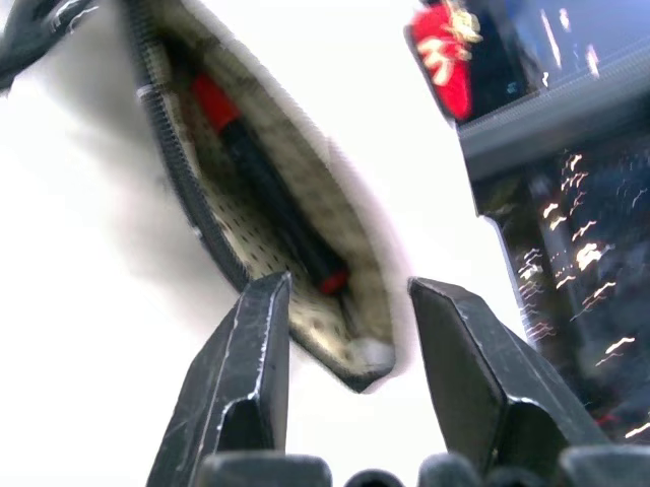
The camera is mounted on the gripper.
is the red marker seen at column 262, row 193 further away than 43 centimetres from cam No
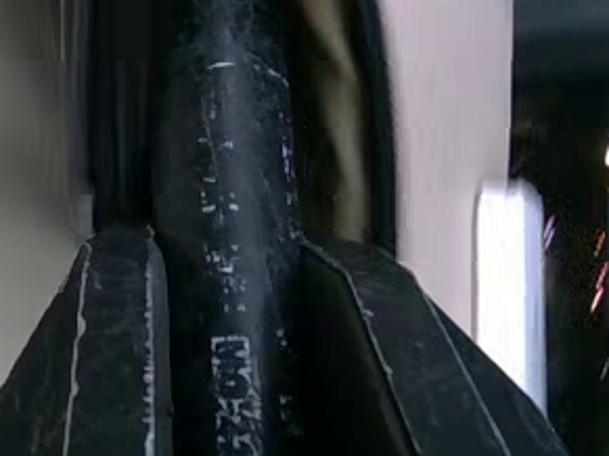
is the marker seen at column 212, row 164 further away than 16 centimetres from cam No
